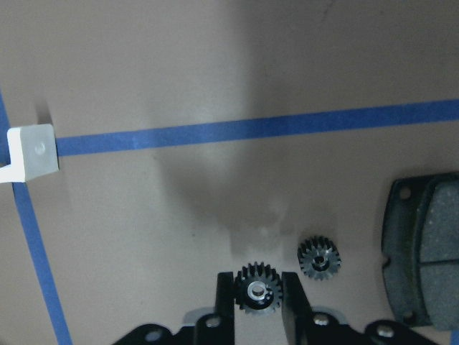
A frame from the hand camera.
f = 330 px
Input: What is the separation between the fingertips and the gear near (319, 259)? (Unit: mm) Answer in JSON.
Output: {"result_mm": 41}
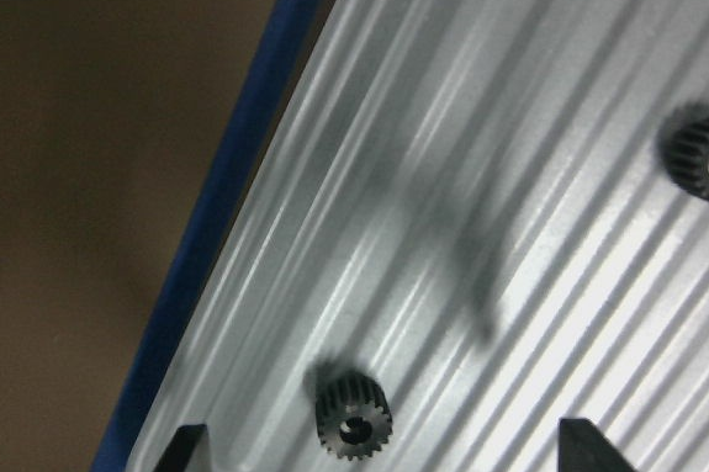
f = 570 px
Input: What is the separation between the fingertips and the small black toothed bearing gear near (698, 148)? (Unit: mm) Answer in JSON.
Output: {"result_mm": 111}
